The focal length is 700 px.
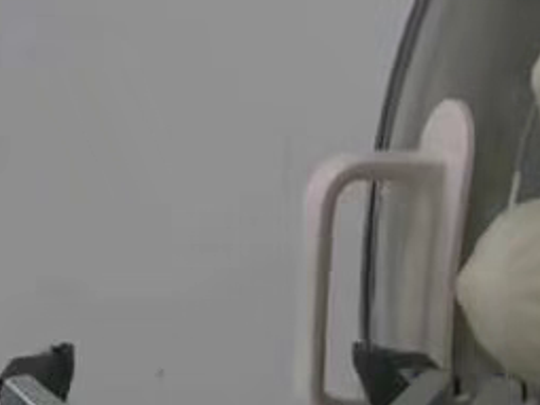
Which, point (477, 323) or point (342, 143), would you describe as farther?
point (342, 143)

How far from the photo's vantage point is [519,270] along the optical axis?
28.8 cm

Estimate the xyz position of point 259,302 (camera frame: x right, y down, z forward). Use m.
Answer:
(-0.009, 0.070, 0.498)

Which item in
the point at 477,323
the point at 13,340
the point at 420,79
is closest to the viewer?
the point at 477,323

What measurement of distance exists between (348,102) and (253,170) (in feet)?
0.271

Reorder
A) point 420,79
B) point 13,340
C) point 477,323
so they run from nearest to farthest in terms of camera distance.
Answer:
point 477,323
point 420,79
point 13,340

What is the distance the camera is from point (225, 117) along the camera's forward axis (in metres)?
0.496

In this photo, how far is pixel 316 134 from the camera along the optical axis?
19.90 inches

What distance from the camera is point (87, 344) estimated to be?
47.9 centimetres

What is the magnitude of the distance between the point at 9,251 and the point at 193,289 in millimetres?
132

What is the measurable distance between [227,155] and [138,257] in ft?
0.313

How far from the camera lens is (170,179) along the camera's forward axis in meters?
0.490

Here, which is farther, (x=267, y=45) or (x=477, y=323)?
(x=267, y=45)

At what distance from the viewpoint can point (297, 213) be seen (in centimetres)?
50.4

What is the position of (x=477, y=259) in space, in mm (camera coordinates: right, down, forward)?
(87, 24, 313)

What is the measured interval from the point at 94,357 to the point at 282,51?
25.3 centimetres

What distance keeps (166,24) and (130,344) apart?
22.7 cm

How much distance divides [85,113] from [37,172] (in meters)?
0.054

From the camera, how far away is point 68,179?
47.8 centimetres

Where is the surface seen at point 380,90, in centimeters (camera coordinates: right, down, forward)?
(7.5, -7.9, 50.6)

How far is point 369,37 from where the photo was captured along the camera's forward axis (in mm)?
507

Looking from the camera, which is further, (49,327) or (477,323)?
(49,327)

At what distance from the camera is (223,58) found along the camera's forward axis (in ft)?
1.627
